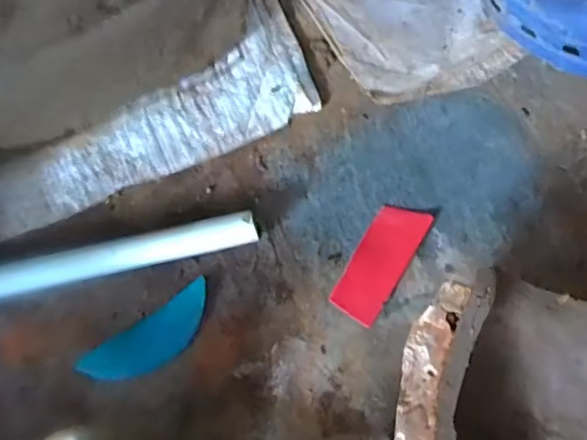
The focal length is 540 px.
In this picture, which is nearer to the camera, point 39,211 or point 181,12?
point 181,12

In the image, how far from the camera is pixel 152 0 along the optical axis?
399 mm

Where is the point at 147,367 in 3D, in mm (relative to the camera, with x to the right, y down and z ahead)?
(-117, 118, 439)

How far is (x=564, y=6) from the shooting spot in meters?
0.456

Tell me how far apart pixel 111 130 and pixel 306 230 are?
207 millimetres

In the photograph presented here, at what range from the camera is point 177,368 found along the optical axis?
439mm

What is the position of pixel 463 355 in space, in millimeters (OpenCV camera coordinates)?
(113, 90, 356)

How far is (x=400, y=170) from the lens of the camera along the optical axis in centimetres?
48.6

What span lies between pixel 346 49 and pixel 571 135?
0.740ft

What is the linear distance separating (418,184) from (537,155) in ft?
0.366

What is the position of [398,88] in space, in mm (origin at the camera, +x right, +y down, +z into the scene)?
(100, -125, 507)

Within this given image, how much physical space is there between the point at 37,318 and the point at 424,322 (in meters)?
0.320

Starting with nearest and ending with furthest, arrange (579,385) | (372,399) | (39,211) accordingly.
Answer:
(579,385), (372,399), (39,211)

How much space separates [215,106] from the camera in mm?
508

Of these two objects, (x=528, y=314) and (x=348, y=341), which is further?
(x=348, y=341)

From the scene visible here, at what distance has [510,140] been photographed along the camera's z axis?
0.485 metres

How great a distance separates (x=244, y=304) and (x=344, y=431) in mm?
128

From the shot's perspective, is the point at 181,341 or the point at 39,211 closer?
the point at 181,341

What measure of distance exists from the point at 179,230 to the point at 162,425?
155 millimetres

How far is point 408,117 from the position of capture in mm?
499

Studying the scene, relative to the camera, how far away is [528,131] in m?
0.486

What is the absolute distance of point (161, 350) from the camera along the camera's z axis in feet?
1.454

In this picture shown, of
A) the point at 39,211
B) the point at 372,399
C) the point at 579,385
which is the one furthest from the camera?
the point at 39,211
